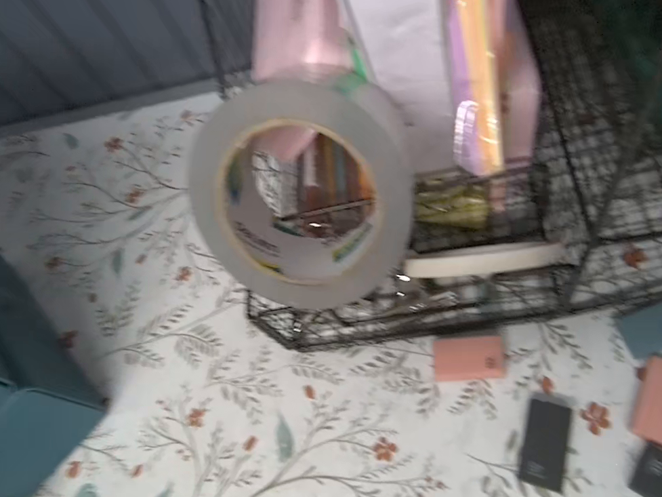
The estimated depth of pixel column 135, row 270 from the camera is 40.9 cm.
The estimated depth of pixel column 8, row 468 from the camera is 30.8 cm.
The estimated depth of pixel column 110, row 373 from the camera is 36.8 cm.
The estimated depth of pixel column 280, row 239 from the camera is 26.9 cm.
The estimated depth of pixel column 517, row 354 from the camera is 27.8 cm.
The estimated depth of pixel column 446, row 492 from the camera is 25.4 cm.
